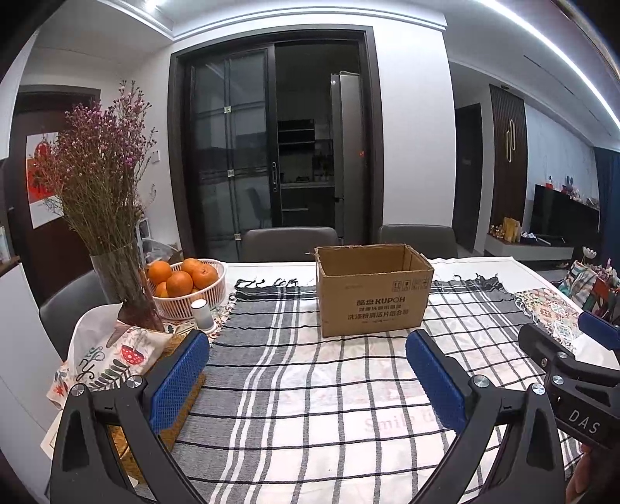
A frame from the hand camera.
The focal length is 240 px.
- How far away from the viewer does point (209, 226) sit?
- 6.0 ft
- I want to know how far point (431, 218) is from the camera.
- 5.2 ft
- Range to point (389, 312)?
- 1.5 ft
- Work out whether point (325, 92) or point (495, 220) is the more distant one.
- Point (325, 92)
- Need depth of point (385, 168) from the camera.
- 4.8 ft
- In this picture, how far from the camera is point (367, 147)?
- 5.1 ft
